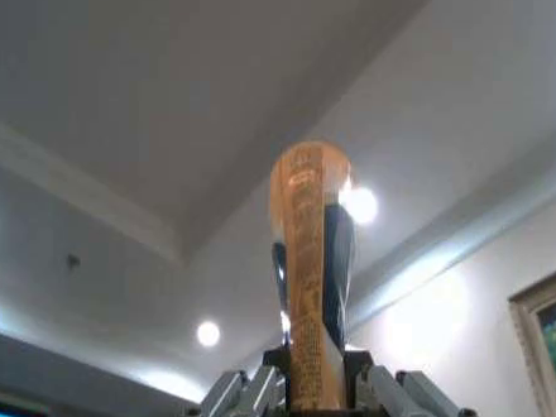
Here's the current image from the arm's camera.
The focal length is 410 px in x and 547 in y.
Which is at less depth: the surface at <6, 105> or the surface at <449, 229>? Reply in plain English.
the surface at <6, 105>
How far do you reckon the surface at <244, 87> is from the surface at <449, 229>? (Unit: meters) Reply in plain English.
Around 1.34 metres.
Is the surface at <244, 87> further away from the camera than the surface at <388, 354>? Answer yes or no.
No.
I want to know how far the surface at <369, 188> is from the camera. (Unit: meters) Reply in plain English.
I'd estimate 2.28 metres.
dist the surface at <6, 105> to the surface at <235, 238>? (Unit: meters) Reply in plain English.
That's roughly 1.27 metres.
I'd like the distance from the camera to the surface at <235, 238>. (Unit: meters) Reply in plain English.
2.53 metres or so.
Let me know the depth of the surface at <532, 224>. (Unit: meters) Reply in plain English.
Looks like 2.03 metres.
